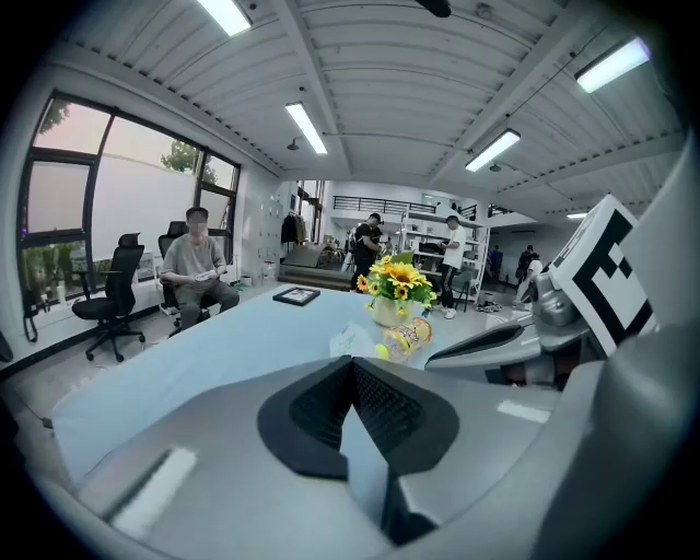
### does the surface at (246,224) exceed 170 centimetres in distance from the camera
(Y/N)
Y

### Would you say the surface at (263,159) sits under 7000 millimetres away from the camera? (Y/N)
Y

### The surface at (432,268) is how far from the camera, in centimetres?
Roughly 340.4 centimetres.

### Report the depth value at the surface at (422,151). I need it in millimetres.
About 2438 millimetres.

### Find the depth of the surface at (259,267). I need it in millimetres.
Looks like 3166 millimetres.

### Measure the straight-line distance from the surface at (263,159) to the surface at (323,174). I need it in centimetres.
It's about 148.9 centimetres.

